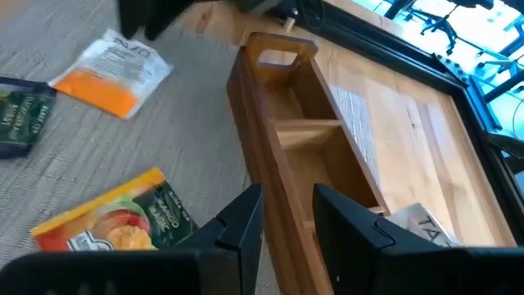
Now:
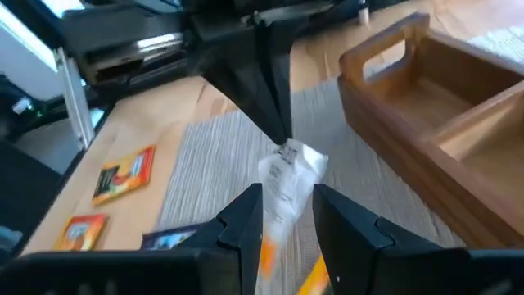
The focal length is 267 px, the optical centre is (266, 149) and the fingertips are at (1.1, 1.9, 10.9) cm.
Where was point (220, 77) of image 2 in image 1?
out of view
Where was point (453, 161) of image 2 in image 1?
[279, 145]
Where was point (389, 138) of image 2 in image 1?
[251, 110]
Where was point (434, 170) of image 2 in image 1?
[265, 144]
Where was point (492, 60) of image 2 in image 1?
[331, 103]
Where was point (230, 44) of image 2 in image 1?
out of view
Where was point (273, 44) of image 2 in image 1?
out of view
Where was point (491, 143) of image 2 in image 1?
[303, 149]
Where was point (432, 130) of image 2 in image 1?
[277, 120]
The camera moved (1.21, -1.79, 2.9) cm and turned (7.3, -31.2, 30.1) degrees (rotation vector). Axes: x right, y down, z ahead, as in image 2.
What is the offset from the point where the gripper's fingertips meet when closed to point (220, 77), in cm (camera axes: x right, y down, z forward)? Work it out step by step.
Match in image 1: out of view, so can't triangulate
Depth by eye ≈ 17.7 cm
Right of the camera = (x - centre x) * depth / focal length = (220 - 266) * 17.7 / 267 = -3.0 cm
Down from the camera = (y - centre y) * depth / focal length = (77 - 149) * 17.7 / 267 = -4.8 cm
Offset = (right, down, depth) - fingertips = (-3.0, -4.8, 17.7) - (1.1, 1.9, 10.9) = (-4.1, -6.7, 6.8) cm
Is that point where the fingertips would close? no
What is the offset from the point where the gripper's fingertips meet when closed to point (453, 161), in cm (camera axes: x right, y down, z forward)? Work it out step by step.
Match in image 1: (279, 145)
Lens distortion: small
Without the rotation = (279, 145) rotated by (-7.3, 31.2, -30.1) degrees = (443, 130)
Shift in y = 130 - 161 = -31 px
Pixels from centre = 130 - 149 = -19 px
Depth = (focal length * move down - pixels from centre * move ahead) / shift = (267 * (-1.79) - (-19) * 2.9) / (-31) = (-477.93 - (-55.1)) / (-31) = -422.83 / (-31) = 13.6 cm
Right of the camera ≈ 9.7 cm
Down from the camera ≈ 0.7 cm
Offset = (right, down, depth) - fingertips = (9.7, 0.7, 13.6) - (1.1, 1.9, 10.9) = (8.6, -1.2, 2.7) cm
Is that point where the fingertips would close? no
